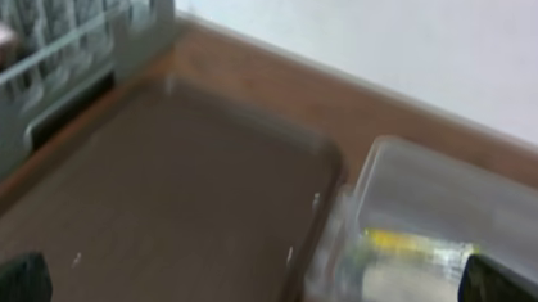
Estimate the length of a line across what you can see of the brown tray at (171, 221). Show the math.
Actual size ≈ 28.9 cm
Edges: (26, 194), (297, 298)
Size in the image = √((297 - 26)² + (298 - 194)²) = 290 px
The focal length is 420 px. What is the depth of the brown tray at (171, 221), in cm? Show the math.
Depth = focal length × actual size / size in the image = 420 × 28.9 / 290 = 41.9 cm
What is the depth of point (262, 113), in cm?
55.3
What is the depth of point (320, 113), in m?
0.585
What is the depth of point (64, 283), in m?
0.364
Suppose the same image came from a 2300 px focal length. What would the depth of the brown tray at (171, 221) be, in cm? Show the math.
Depth = focal length × actual size / size in the image = 2300 × 28.9 / 290 = 229.2 cm
